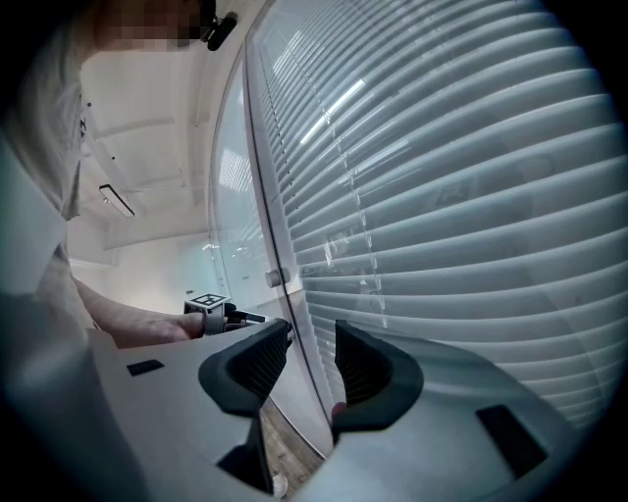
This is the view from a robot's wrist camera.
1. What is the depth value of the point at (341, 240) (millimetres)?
175 millimetres
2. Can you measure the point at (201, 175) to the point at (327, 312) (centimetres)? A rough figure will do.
222 centimetres
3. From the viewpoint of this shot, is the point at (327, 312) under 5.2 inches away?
no
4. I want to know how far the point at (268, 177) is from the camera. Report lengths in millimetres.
264 millimetres
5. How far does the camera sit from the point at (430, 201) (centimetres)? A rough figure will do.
10 centimetres
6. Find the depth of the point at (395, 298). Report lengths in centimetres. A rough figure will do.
13 centimetres
